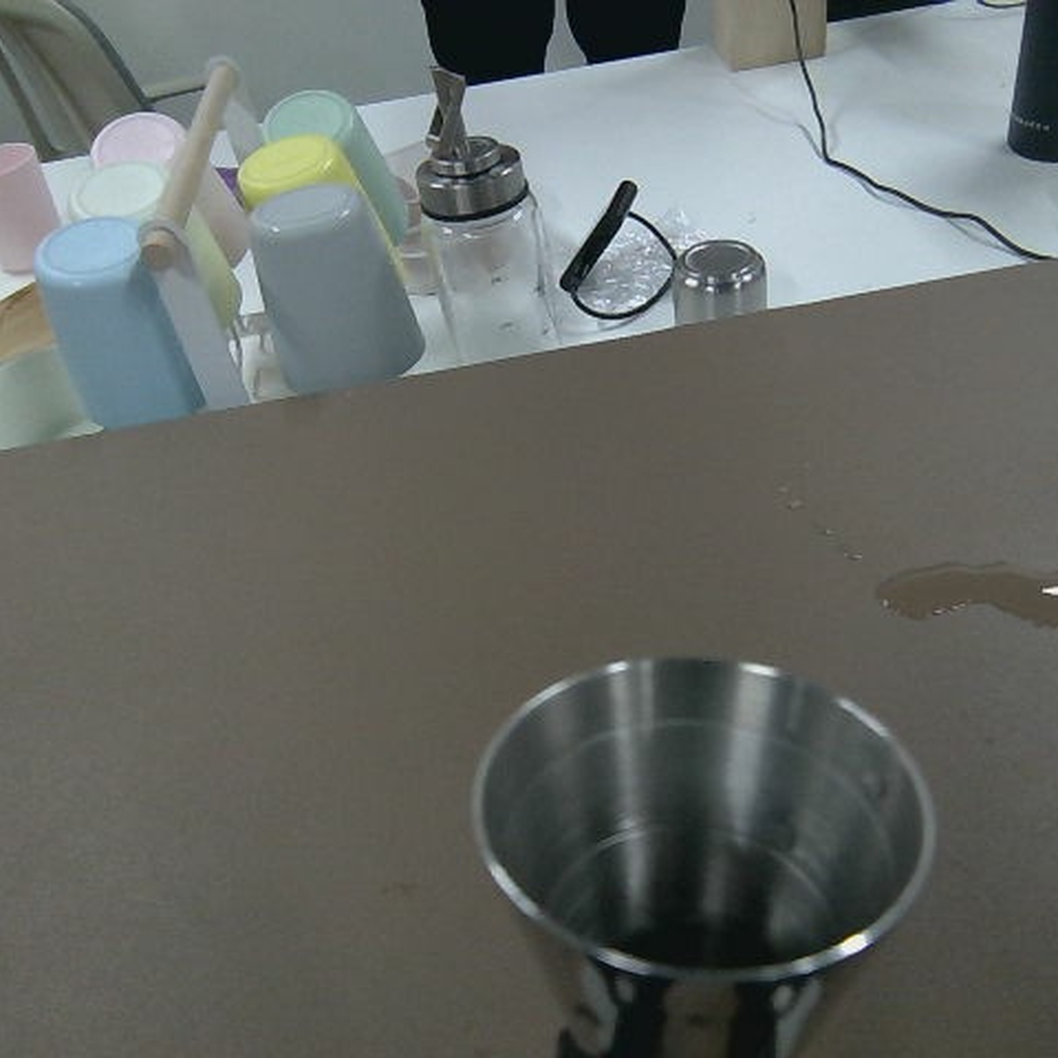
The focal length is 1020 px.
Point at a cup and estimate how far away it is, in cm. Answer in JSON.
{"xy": [708, 832], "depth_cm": 21.9}
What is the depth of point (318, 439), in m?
0.435
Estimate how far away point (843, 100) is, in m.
0.910
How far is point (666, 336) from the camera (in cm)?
46.3
